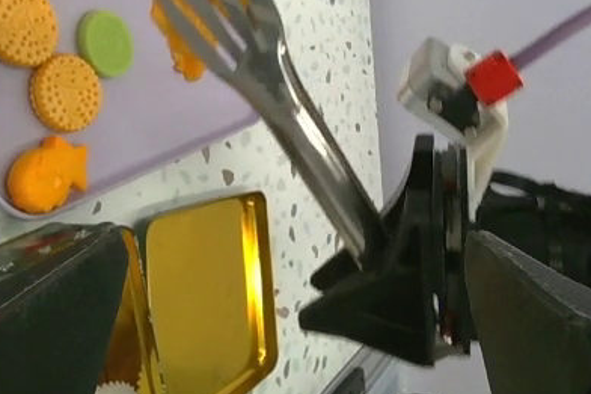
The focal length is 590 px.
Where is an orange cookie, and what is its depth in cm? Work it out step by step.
Position in the image: (65, 85)
Edge pixels: (45, 64), (86, 125)
Size in the image = sqrt((86 - 45)^2 + (125 - 64)^2) = 73 px
True size: about 4.4 cm
Depth = focal length * true size / size in the image = 590 * 4.4 / 73 = 35.6 cm
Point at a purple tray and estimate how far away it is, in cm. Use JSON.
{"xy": [156, 118], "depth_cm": 44.0}
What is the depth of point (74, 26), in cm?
37.4
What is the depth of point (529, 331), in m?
0.104
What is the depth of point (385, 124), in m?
0.929
